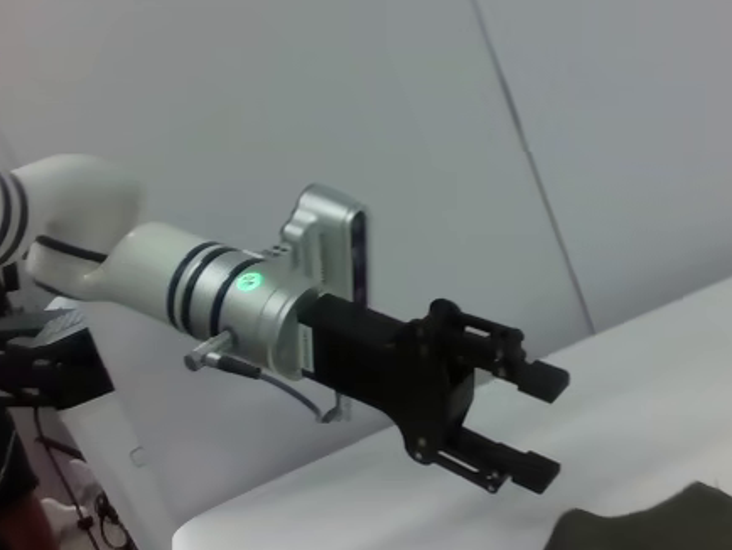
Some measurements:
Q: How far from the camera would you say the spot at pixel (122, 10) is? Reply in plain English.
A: 83.4 centimetres or so.
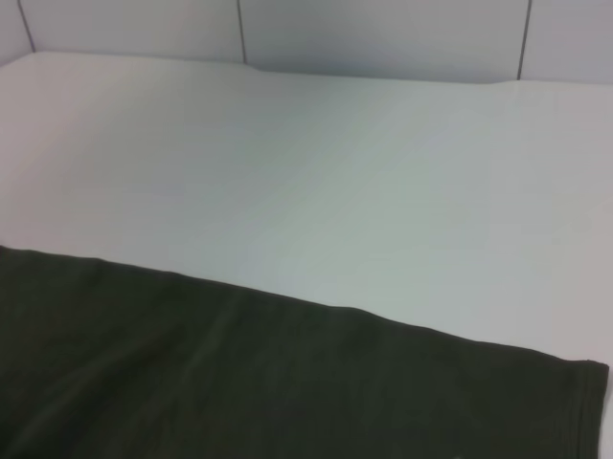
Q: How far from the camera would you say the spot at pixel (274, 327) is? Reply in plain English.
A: 44.9 centimetres or so.
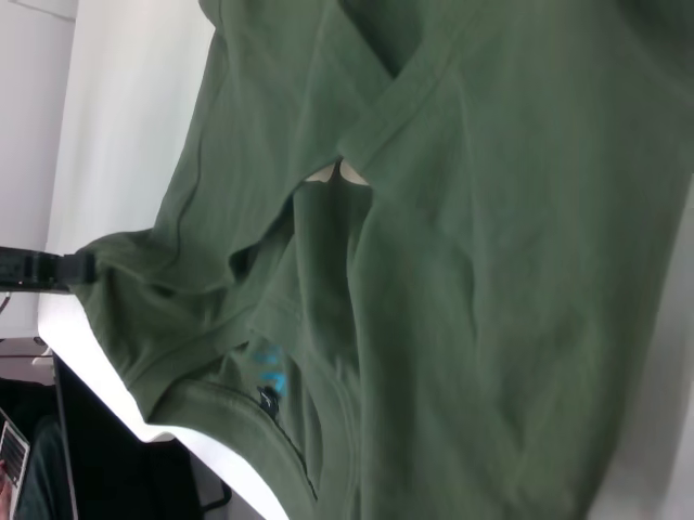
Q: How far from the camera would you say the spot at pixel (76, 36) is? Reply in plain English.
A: 83.3 centimetres or so.
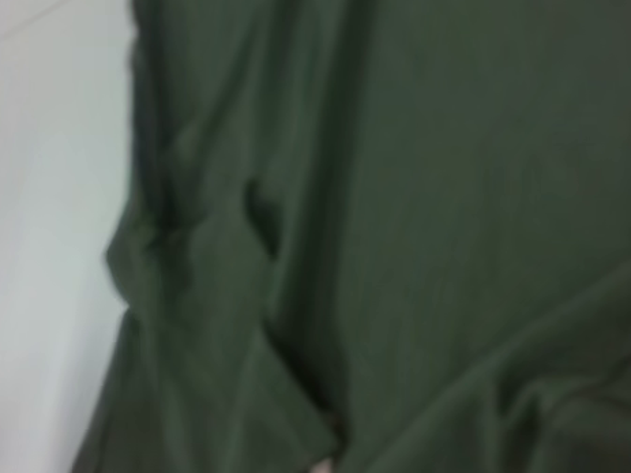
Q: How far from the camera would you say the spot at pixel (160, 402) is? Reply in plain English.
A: 47.0 centimetres or so.
